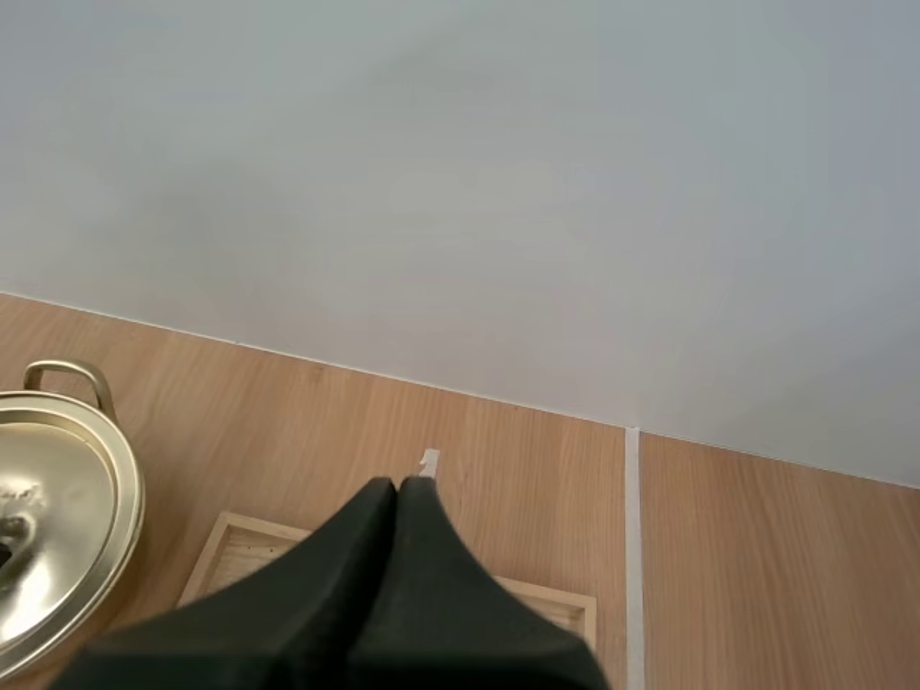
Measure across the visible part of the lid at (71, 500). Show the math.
Physical size ~ 16.2 cm
Edges: (71, 361), (71, 631)
Size in pixels = 631 - 361 = 270 px
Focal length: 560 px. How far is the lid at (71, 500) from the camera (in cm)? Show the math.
Depth = focal length * physical size / size in pixels = 560 * 16.2 / 270 = 33.6 cm
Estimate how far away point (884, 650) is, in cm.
39.6
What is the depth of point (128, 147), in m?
0.335
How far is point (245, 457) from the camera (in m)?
0.428
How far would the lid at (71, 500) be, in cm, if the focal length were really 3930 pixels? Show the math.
Depth = focal length * physical size / size in pixels = 3930 * 16.2 / 270 = 235.8 cm
